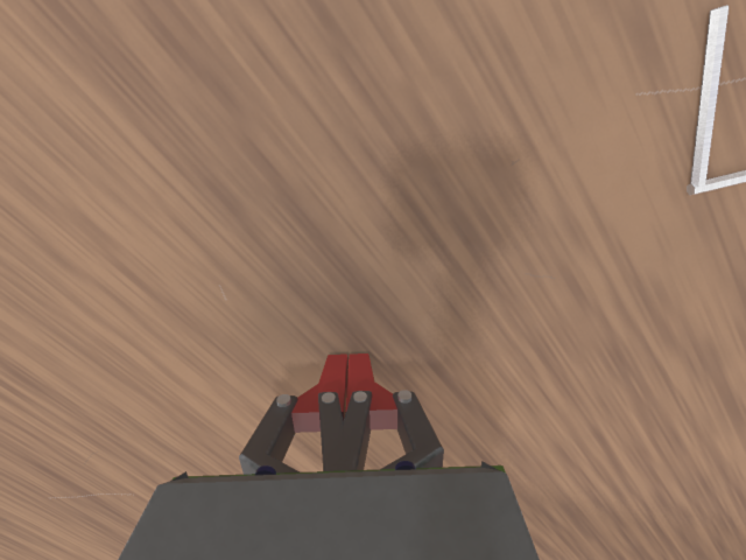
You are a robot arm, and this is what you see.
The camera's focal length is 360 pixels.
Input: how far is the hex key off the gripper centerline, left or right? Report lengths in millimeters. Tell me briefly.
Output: I'd say 108 mm right.
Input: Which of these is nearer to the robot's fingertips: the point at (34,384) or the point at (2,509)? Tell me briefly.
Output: The point at (34,384) is closer.
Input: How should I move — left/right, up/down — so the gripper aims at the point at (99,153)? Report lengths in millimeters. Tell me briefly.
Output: Roughly 77 mm left and 81 mm up.
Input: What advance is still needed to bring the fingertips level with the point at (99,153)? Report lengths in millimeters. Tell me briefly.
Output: Close to 6 mm.
